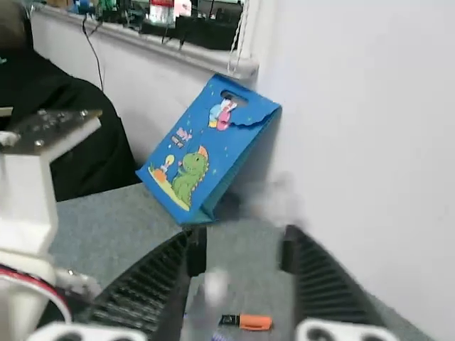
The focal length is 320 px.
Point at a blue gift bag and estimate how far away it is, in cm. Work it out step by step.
Position in the image: (206, 153)
Edge pixels: (166, 209), (242, 86)
Apparent size = sqrt((242 - 166)^2 + (209 - 86)^2) = 145 px
Actual size: about 27.9 cm
Distance from the camera = focal length * actual size / apparent size = 320 * 27.9 / 145 = 61.6 cm
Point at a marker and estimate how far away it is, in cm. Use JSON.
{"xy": [242, 322], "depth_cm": 40.3}
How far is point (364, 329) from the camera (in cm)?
7.3
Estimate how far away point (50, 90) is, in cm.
88.0
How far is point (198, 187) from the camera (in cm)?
57.0
